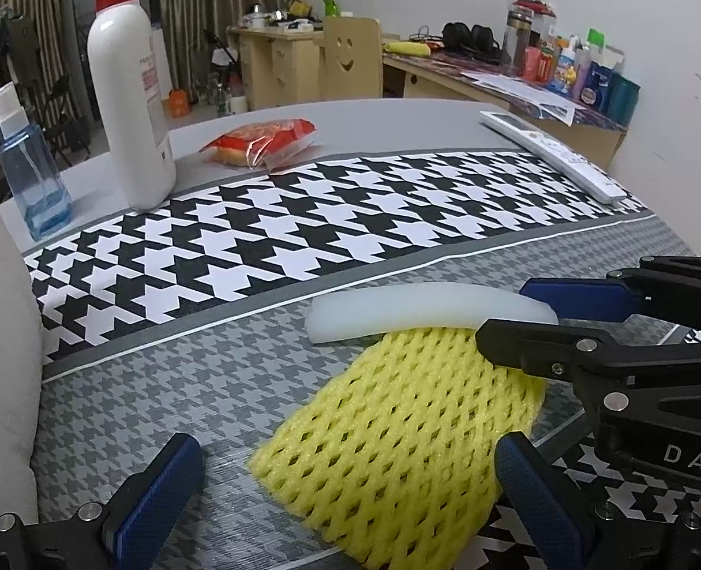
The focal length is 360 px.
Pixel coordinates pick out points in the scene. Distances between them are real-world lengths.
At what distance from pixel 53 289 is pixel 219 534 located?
17.7cm

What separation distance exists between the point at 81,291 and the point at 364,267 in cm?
16.2

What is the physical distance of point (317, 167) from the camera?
0.255 metres

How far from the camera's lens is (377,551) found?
83mm

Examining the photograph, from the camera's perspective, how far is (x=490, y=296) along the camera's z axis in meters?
0.138

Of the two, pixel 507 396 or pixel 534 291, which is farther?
pixel 534 291

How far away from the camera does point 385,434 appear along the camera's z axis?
0.110 m

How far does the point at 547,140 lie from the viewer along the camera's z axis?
12.62 inches

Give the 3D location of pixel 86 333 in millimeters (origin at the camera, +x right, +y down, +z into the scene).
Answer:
(-132, 20, 141)

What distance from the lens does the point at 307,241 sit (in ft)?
0.633

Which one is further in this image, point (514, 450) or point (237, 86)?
point (237, 86)

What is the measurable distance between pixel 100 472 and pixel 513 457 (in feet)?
0.480

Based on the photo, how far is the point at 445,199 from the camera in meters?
0.235

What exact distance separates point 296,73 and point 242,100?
1.088m

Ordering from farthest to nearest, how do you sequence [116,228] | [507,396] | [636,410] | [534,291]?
1. [116,228]
2. [534,291]
3. [507,396]
4. [636,410]

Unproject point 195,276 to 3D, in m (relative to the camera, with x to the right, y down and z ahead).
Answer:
(-0.079, -0.006, 0.171)

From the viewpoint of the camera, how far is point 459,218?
22.0cm

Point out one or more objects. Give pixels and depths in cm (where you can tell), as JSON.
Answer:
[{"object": "red snack packet", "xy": [259, 140], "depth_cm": 24.3}, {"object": "blue spray bottle", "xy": [32, 178]}, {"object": "yellow foam mesh sleeve", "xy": [402, 437]}, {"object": "white pump bottle", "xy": [131, 102], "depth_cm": 16.3}, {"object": "houndstooth cloth", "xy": [286, 218], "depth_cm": 20.8}]
